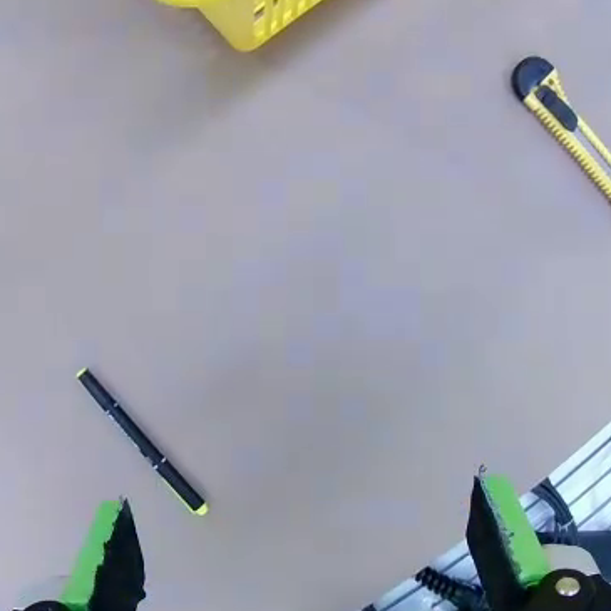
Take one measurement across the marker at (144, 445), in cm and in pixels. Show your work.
True size ≈ 13.6 cm
Edge pixels: (79, 372), (205, 515)
Size in the image = √((205 - 79)² + (515 - 372)²) = 191 px
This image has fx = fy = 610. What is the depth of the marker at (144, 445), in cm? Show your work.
Depth = focal length · true size / size in the image = 610 · 13.6 / 191 = 43.4 cm
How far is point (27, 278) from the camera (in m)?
0.419
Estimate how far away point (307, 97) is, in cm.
39.2
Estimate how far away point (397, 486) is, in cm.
41.1
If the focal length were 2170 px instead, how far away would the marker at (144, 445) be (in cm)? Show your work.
Depth = focal length · true size / size in the image = 2170 · 13.6 / 191 = 154.5 cm
